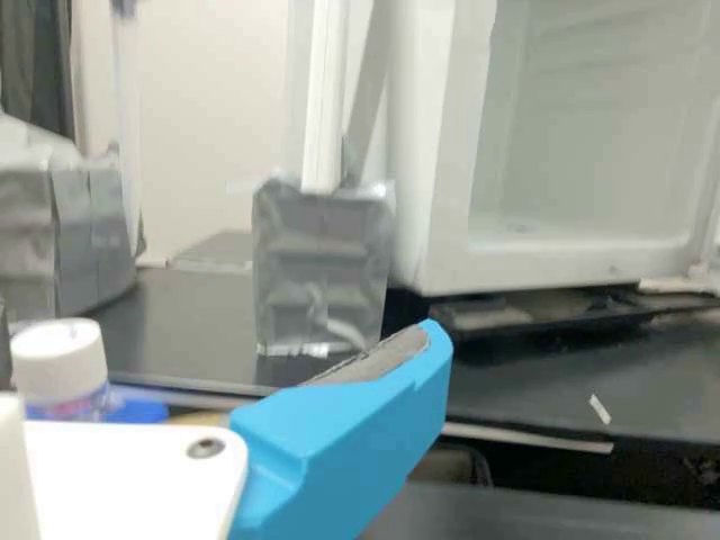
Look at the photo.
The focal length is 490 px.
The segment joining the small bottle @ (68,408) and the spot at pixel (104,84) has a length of 1328 mm.
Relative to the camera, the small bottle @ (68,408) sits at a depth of 236 mm.
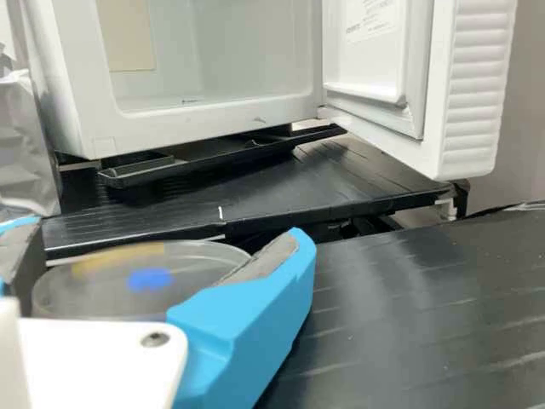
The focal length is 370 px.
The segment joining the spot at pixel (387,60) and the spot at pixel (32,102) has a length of 281 mm.
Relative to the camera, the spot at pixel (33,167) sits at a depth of 308 mm.
